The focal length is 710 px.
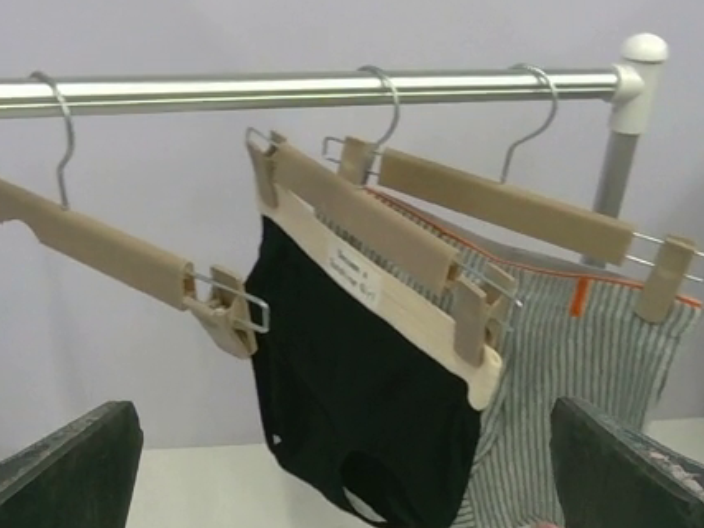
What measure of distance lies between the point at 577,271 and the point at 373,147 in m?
0.178

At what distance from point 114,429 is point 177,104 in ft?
0.951

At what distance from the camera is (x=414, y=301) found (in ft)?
1.472

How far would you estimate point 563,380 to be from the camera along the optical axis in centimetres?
51.0

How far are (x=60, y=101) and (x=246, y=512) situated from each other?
1.905ft

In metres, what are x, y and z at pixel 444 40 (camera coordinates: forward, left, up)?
(0.733, -0.092, 0.223)

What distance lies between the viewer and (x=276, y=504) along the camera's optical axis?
32.66 inches

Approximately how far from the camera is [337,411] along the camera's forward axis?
54.9cm

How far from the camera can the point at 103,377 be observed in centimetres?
83.4

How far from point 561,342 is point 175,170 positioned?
43.4 cm

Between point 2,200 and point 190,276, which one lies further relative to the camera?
point 2,200

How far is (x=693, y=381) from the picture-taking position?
101.7 cm

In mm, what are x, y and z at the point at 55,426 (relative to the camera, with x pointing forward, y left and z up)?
(855, 363, -199)

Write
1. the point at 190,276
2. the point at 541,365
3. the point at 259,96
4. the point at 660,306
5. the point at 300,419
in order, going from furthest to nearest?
the point at 300,419 → the point at 541,365 → the point at 660,306 → the point at 259,96 → the point at 190,276

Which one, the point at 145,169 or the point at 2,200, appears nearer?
the point at 2,200

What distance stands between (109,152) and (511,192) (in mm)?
422

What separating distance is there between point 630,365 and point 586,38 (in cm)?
41.8

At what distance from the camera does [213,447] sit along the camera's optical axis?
2.966 ft

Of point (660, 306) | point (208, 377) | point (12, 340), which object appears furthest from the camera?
point (208, 377)

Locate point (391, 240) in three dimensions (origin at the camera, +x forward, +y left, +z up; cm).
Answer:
(43.9, -2.4, 1.4)

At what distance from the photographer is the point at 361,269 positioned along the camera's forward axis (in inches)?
18.79

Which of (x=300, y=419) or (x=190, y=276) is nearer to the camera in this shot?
(x=190, y=276)

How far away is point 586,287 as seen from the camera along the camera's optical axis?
0.490m
